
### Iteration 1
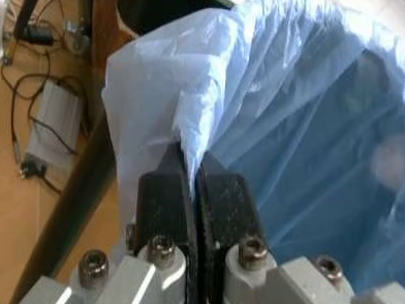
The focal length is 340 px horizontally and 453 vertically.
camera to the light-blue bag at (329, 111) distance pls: 210 millimetres
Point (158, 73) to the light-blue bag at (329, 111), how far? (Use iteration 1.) 122 millimetres
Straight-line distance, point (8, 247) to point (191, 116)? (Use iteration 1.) 833 millimetres

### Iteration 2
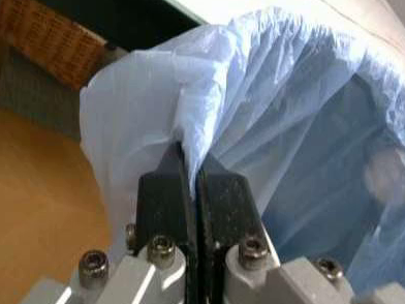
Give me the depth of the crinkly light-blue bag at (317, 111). 218 millimetres
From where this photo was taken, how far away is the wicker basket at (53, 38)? 903 millimetres
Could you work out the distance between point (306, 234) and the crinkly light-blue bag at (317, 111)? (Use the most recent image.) 68 millimetres
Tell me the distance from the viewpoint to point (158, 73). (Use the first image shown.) 128 millimetres
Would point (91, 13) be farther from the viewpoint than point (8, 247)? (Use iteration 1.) yes
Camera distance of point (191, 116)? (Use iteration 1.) 114 millimetres
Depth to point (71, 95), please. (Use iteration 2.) 1005 millimetres
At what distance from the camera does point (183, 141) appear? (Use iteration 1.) 110 millimetres
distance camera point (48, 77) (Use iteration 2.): 970 millimetres
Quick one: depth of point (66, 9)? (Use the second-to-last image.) 1296 millimetres
